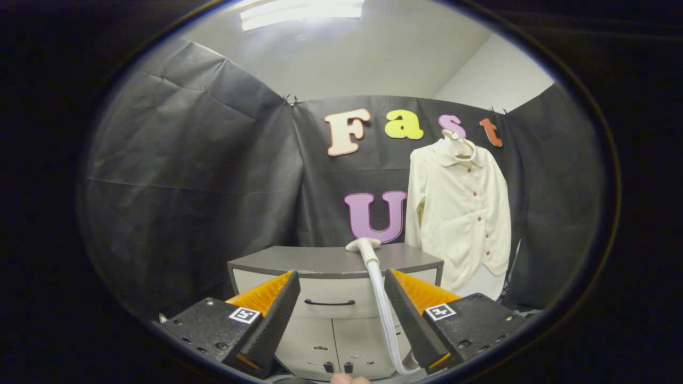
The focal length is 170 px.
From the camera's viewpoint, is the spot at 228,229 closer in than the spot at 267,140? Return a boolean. true
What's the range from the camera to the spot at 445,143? approx. 55.3cm
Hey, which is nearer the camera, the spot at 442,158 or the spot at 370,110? the spot at 442,158
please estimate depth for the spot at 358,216 approx. 90.6cm
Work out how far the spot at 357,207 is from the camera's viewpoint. approx. 90.9cm
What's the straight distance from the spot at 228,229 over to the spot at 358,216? approx. 62.5cm
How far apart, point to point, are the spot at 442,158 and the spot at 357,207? approx. 51.2cm
